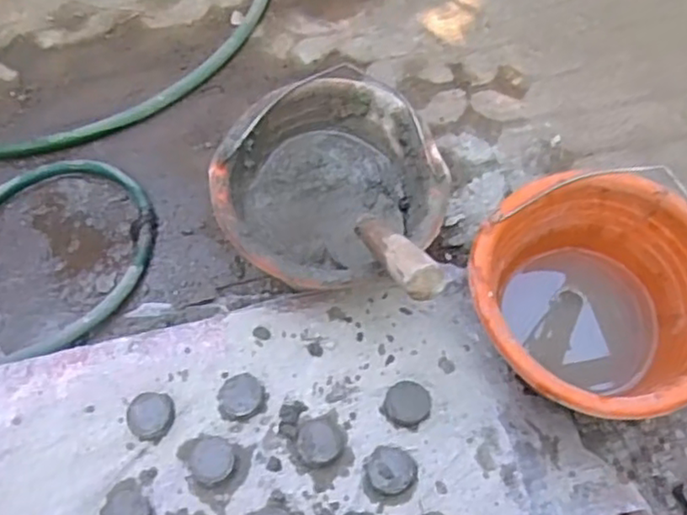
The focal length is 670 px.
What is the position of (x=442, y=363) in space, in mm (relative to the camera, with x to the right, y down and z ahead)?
(103, 111, 699)

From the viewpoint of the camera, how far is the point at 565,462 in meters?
0.70

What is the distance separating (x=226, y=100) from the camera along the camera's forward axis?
37.44 inches

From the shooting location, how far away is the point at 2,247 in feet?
2.70

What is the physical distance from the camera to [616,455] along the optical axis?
72.3 centimetres

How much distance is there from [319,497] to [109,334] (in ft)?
1.04

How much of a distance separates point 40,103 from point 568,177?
703mm

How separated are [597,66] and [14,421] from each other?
2.947 feet

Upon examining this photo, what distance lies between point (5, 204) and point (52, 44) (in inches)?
11.18

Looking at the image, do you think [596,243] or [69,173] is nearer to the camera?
[596,243]

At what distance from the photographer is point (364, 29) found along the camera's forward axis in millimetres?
1022

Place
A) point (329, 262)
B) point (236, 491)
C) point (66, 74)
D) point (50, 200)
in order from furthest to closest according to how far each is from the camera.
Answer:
1. point (66, 74)
2. point (50, 200)
3. point (329, 262)
4. point (236, 491)

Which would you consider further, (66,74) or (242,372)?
(66,74)

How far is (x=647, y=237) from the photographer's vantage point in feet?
2.37

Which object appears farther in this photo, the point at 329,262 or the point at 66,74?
the point at 66,74

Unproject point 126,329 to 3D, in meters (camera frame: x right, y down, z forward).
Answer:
(-0.252, 0.084, 0.781)

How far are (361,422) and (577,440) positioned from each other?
9.67 inches

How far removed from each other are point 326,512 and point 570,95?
682mm

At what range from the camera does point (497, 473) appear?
0.65 m

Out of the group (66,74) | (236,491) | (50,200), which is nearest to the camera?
(236,491)

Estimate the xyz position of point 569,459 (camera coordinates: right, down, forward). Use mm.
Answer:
(238, 213, 708)

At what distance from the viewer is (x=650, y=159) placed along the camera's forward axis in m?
0.94

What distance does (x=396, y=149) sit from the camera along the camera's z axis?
0.77 metres
